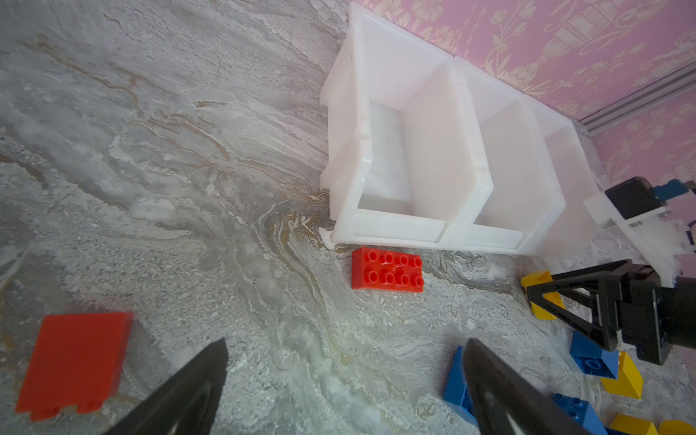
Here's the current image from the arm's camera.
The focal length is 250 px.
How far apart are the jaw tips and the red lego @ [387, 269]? Around 4.8 in to the red lego @ [387, 269].
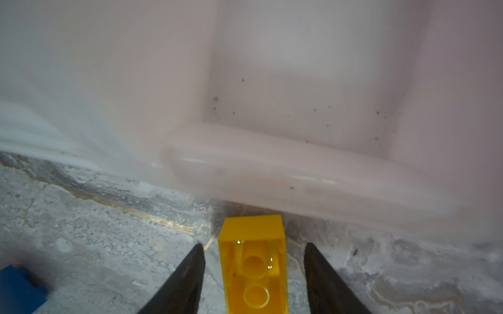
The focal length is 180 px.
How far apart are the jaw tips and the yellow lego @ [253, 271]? Around 0.3 in to the yellow lego @ [253, 271].
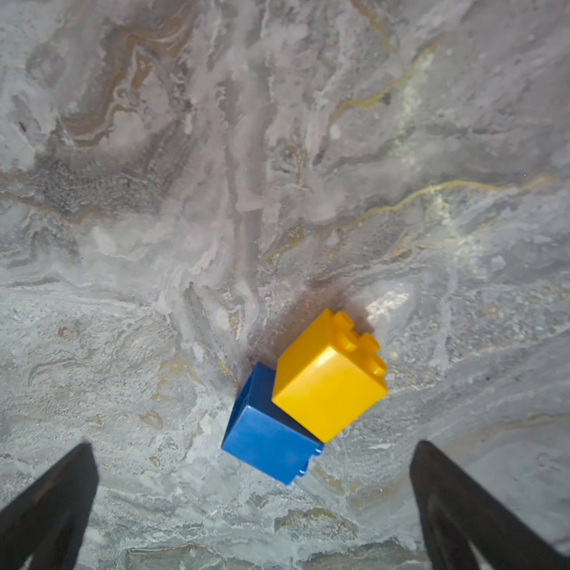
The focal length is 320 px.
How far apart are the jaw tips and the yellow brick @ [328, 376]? Around 2.1 in to the yellow brick @ [328, 376].
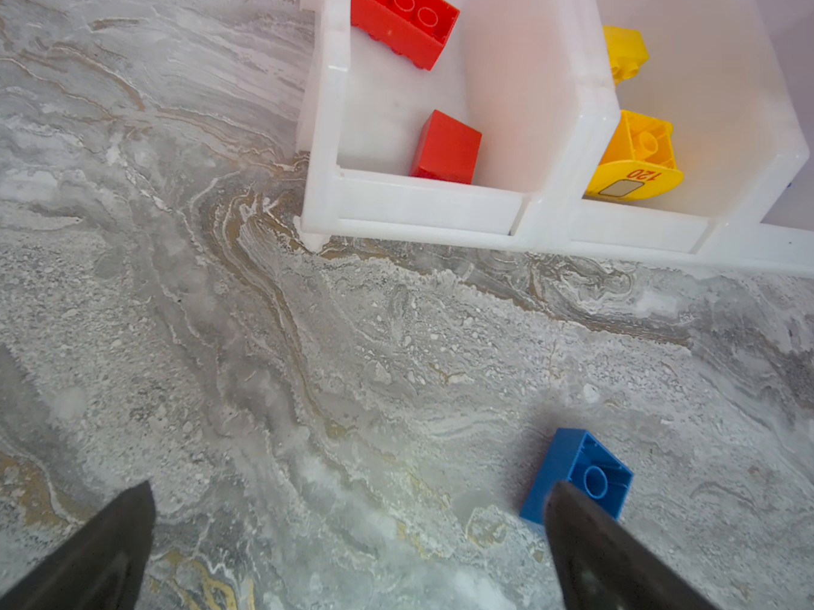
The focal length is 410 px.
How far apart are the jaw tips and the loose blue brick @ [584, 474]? Around 6.0 in to the loose blue brick @ [584, 474].
